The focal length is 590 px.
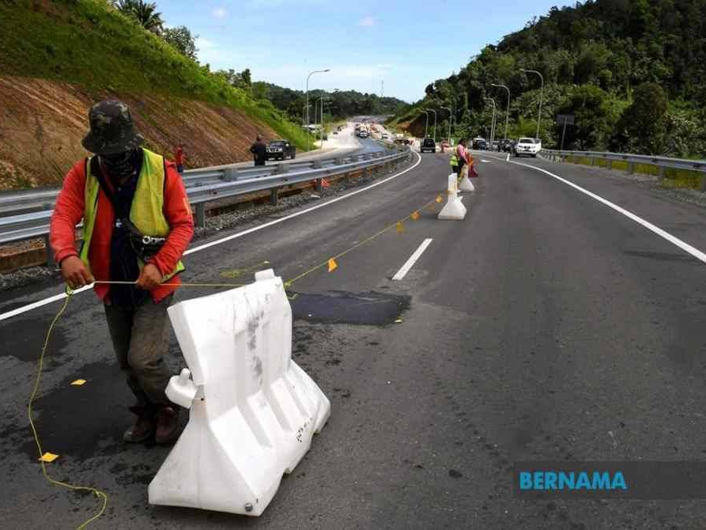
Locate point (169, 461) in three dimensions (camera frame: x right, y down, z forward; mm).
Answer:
(-884, 947, 2852)

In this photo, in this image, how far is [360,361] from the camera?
4739mm

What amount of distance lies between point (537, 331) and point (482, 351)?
766 millimetres

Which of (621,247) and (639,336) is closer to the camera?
(639,336)

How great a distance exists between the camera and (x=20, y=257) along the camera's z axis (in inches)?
303

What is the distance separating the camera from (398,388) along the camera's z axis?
422cm

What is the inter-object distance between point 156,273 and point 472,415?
214 cm

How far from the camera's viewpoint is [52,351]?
16.0 ft

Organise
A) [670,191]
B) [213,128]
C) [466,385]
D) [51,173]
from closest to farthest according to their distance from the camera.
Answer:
[466,385] < [670,191] < [51,173] < [213,128]

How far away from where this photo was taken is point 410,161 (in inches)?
1630

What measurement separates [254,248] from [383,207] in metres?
6.08

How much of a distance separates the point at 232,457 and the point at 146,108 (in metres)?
33.8

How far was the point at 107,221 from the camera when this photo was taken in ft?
10.5

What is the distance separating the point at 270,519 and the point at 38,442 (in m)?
1.63

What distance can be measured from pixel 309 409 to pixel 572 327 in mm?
3054

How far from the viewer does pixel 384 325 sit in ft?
18.5

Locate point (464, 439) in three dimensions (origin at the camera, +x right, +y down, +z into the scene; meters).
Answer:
(0.66, 1.04, 3.53)

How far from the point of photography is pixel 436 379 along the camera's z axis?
14.4ft

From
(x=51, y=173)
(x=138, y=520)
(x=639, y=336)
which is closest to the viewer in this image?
(x=138, y=520)

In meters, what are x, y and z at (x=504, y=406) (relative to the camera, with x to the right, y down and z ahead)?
(1.00, 0.94, 3.92)

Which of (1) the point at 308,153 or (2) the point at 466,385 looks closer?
(2) the point at 466,385

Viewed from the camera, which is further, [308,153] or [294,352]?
[308,153]

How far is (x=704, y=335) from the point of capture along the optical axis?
519cm
